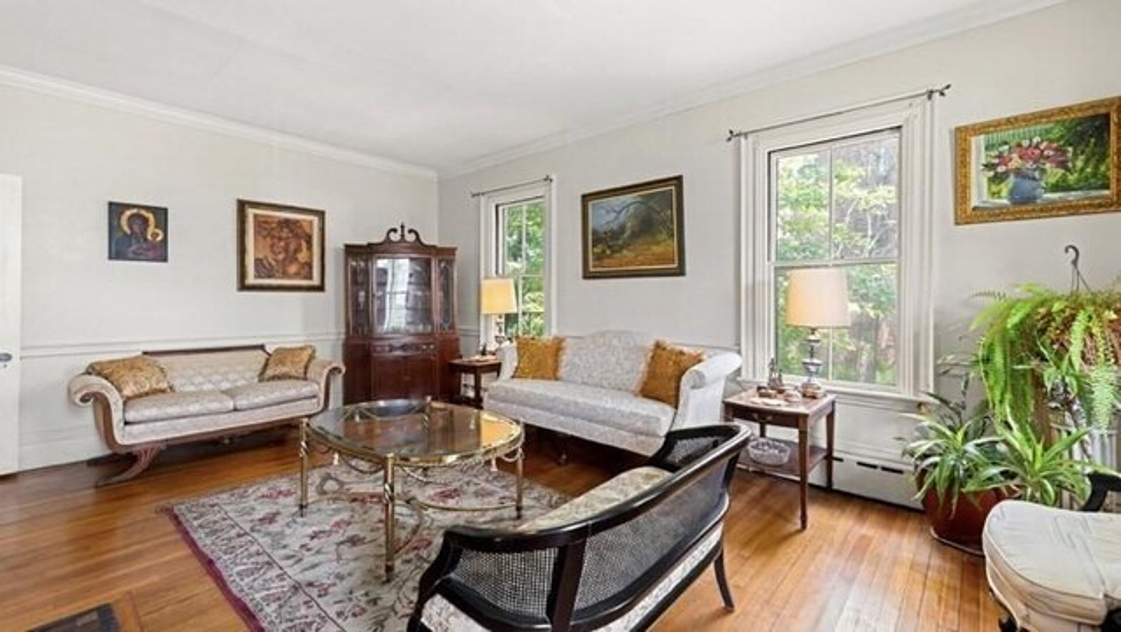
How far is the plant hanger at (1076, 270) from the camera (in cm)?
241.2
